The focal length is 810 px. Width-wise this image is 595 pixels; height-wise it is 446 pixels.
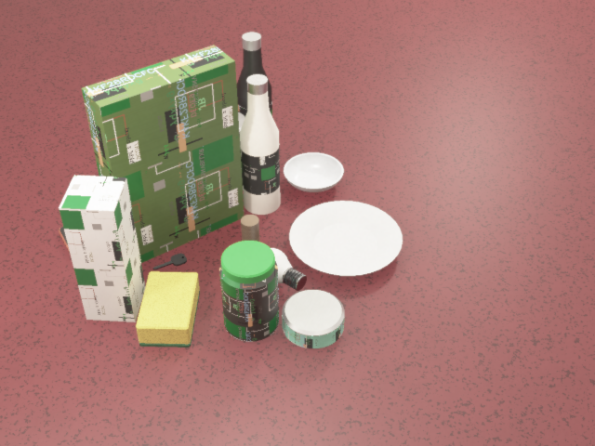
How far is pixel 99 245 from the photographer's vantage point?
1035 mm

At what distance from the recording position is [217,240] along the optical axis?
4.123ft

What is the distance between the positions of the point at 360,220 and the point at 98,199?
44.1 centimetres

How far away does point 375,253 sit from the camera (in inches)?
48.32

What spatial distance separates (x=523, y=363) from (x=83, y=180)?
0.624 m

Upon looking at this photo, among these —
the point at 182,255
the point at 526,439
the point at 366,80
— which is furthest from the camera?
the point at 366,80

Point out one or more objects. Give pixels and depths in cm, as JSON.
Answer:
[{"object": "sponge", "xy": [168, 309], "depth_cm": 109.1}, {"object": "plate", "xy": [346, 238], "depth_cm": 125.4}]

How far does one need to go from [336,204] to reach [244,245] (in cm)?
27.5

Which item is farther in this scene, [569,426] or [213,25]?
[213,25]

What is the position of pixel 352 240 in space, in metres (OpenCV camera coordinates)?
(0.085, 0.027, 1.250)

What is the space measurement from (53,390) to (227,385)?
8.76 inches

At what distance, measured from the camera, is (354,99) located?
1.566 meters

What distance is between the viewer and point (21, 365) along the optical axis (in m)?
1.068

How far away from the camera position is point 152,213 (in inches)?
46.27

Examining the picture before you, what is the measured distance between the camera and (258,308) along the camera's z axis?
105.3cm

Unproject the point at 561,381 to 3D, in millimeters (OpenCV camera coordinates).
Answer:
(342, 205, 1048)

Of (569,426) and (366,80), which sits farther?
(366,80)

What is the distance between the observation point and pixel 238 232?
4.167 feet
